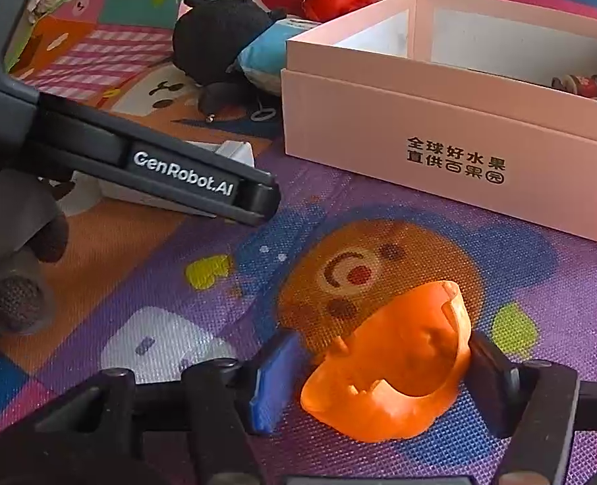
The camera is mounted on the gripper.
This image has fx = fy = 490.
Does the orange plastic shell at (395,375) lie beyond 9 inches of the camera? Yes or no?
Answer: No.
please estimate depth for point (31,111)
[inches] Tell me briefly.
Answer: It's 5.0 inches away.
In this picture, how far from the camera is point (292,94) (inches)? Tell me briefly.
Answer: It's 10.0 inches away.
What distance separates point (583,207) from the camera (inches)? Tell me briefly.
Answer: Point (583,207) sits about 7.8 inches away.
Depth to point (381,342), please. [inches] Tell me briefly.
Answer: Maybe 4.7 inches.
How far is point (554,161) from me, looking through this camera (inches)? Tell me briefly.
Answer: The camera is 7.6 inches from point (554,161).
